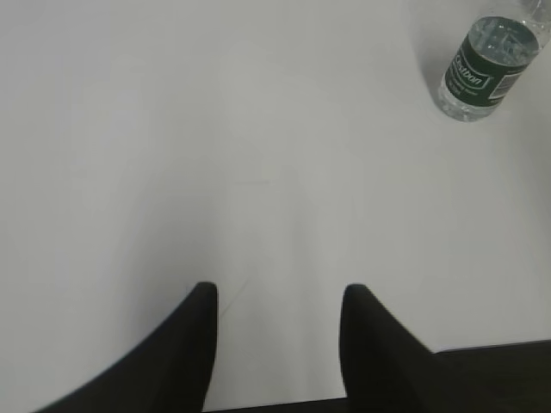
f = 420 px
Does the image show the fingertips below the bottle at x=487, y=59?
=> yes
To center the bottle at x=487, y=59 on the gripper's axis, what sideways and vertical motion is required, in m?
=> right: 0.181 meters, up: 0.047 meters
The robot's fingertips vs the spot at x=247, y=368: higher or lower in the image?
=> higher
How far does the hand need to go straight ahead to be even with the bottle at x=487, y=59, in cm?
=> 29.1 centimeters
